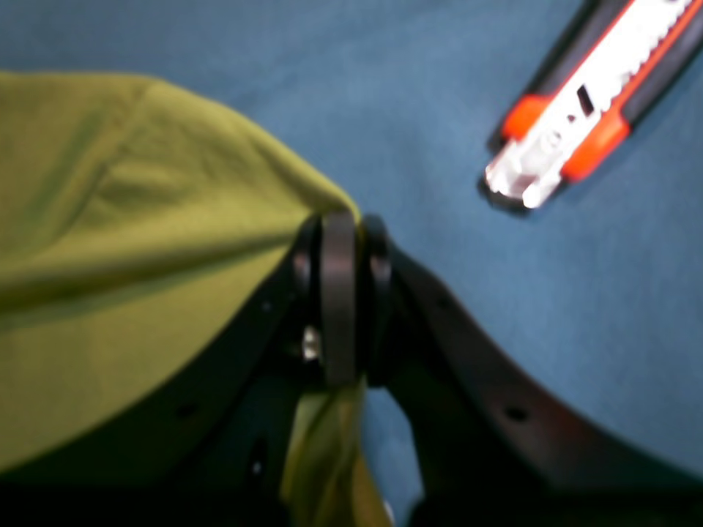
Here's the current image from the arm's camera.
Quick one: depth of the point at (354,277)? 9.4 centimetres
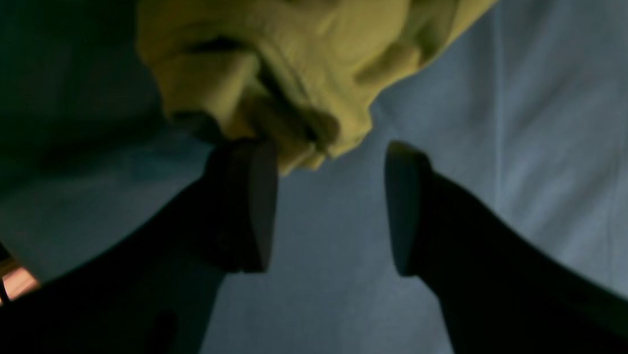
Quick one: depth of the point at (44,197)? 11.9 centimetres
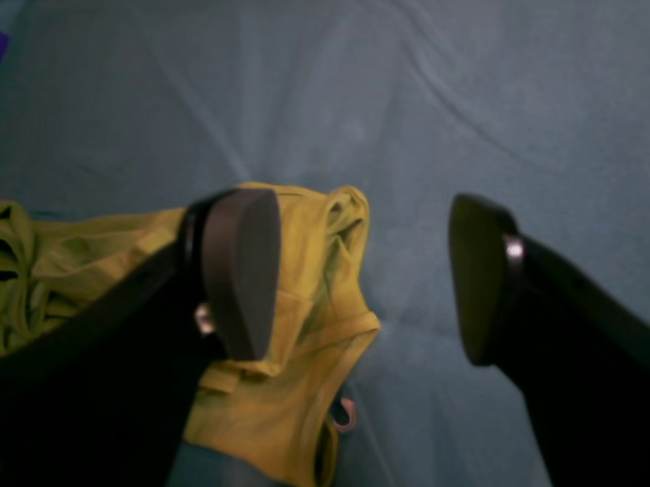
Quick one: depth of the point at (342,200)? 20.1 centimetres
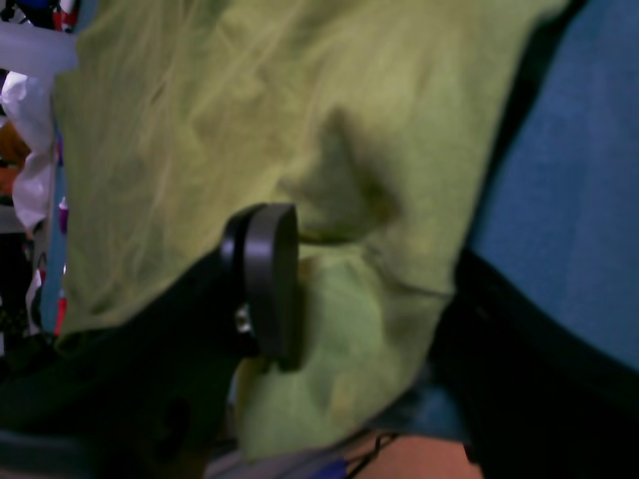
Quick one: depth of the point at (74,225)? 51.2 centimetres
